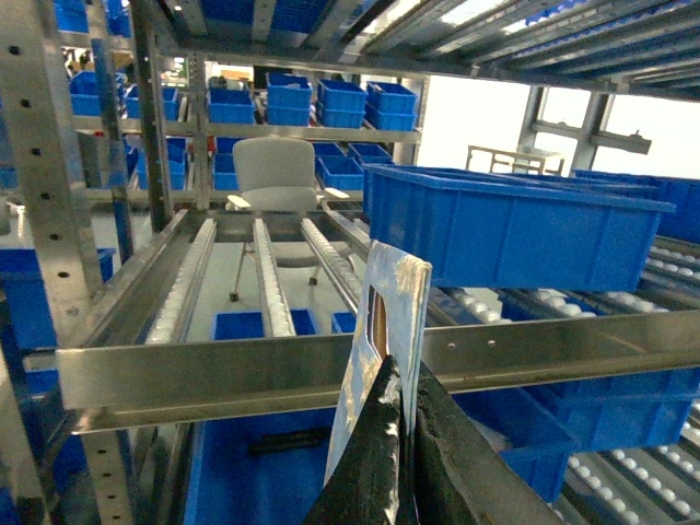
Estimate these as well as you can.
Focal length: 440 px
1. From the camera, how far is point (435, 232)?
71.8 centimetres
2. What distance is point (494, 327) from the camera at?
60.4 centimetres
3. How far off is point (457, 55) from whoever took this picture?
125.0 centimetres
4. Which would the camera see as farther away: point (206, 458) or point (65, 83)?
Point (206, 458)
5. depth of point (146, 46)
100.3 centimetres
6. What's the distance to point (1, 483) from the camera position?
63.6 centimetres
